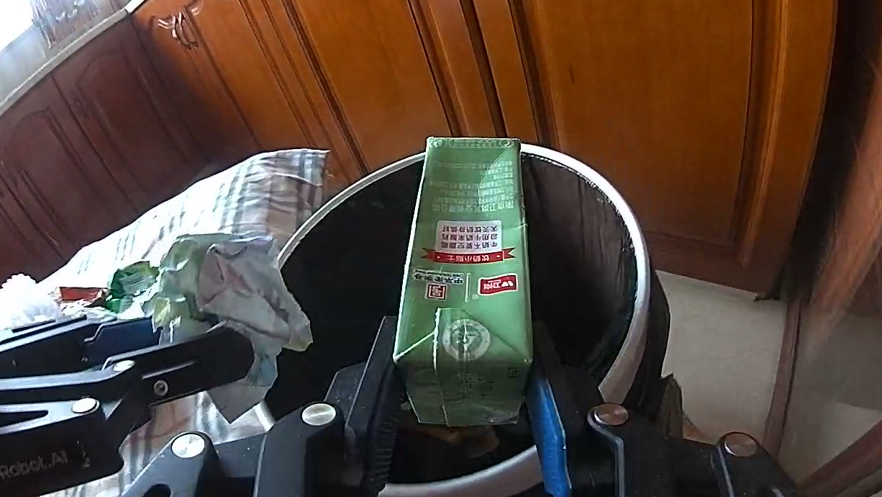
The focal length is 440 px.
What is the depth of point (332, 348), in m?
0.256
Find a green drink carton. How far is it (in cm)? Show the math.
Position in the image: (467, 269)
Opposite edges: (403, 281), (529, 281)
Size in pixels = 529 − 403 = 126 px
Actual size ≈ 3.2 cm
Distance = focal length × actual size / size in pixels = 440 × 3.2 / 126 = 11.2 cm
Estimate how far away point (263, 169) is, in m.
0.386
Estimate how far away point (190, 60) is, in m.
1.073
